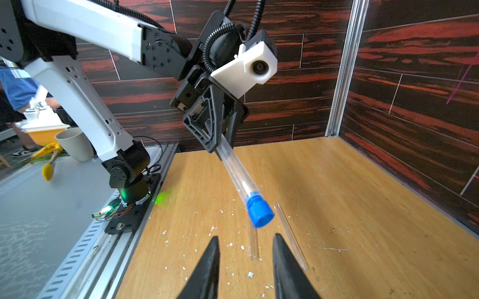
Query: Along the gripper's pointing direction, would the stubby blue stopper at (262,215) lie beyond a 0.009 metres advance?
(a) No
(b) Yes
Result: b
Query: Should the end effector go left or right so it's aligned with the stubby blue stopper at (262,215)?
(a) right
(b) left
Result: a
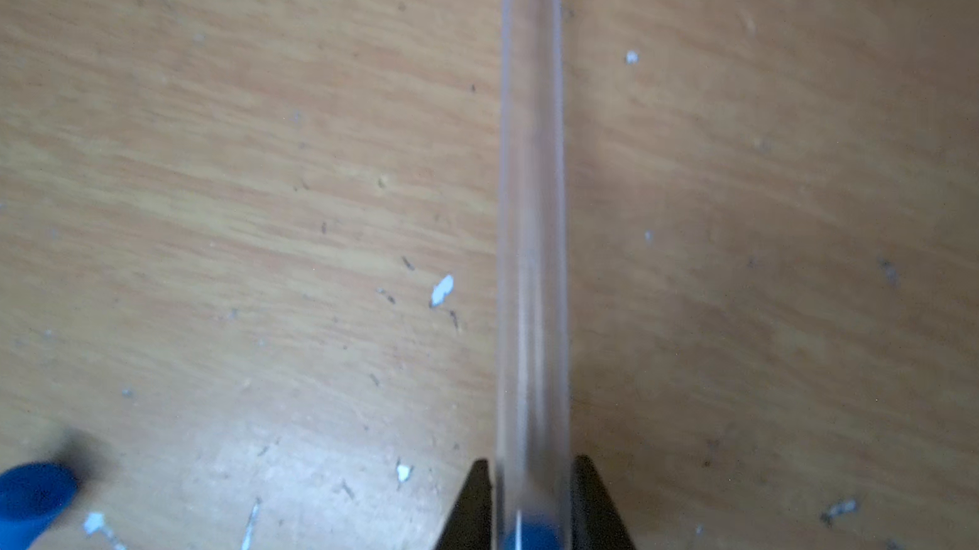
Query: Should the end effector go left or right so it's aligned with the blue stopper at (30,493)?
(a) right
(b) left
Result: b
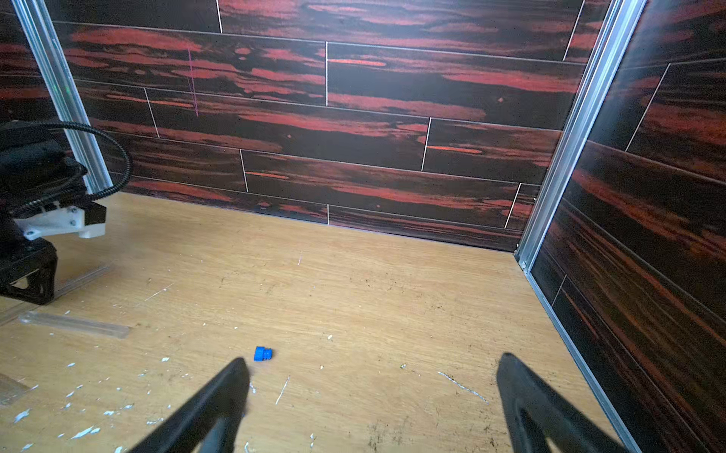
Query: Should the end effector go left or right so it's aligned with the small blue stopper at (263,353)?
(a) left
(b) right
Result: a
